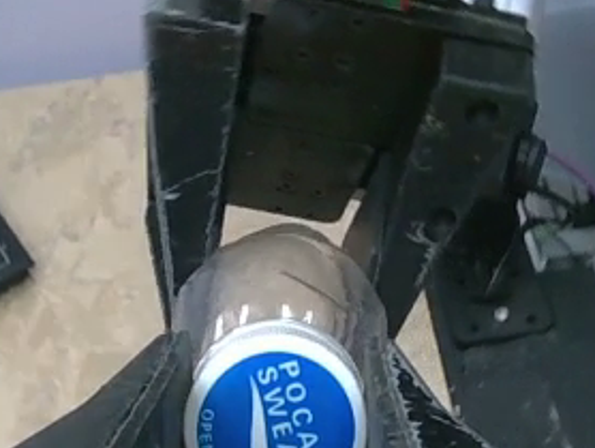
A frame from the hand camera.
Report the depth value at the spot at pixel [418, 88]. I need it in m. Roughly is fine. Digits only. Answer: 0.20
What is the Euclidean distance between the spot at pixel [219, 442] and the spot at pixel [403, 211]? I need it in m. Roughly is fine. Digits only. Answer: 0.08
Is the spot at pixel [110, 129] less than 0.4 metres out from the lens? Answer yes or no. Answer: no
